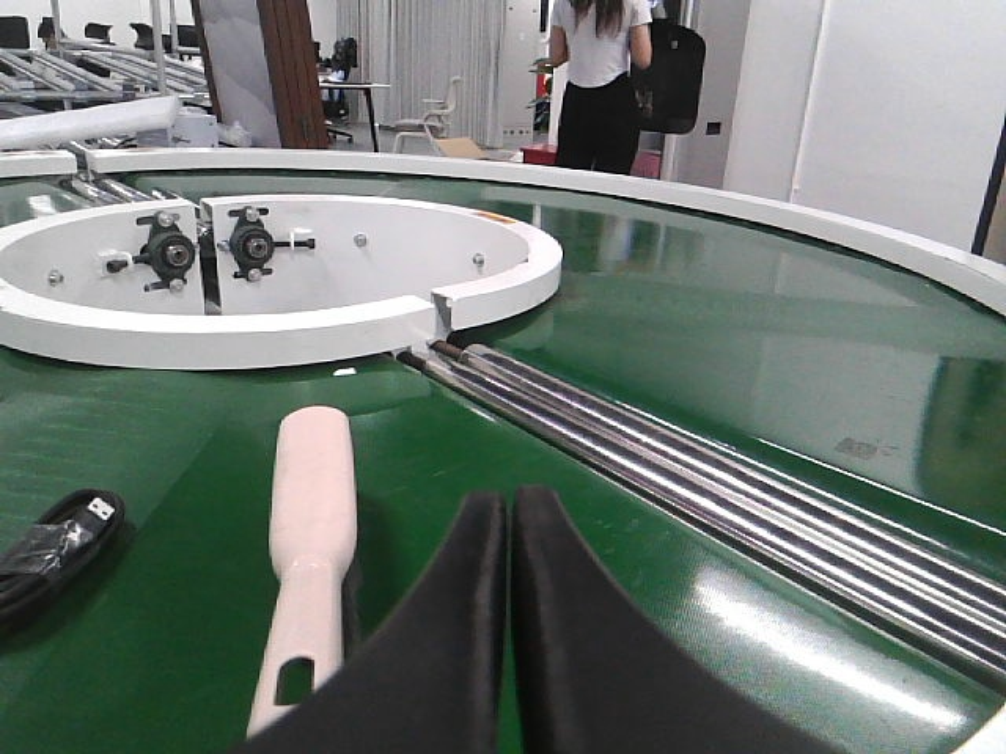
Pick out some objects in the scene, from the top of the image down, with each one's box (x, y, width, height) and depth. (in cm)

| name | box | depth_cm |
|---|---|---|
| black mechanical part | [229, 207, 48, 74] | 108.7 |
| black mechanical part | [134, 212, 62, 79] | 100.4 |
| metal rod | [412, 357, 594, 328] | 36.9 |
| black cable bundle | [0, 489, 126, 136] | 38.2 |

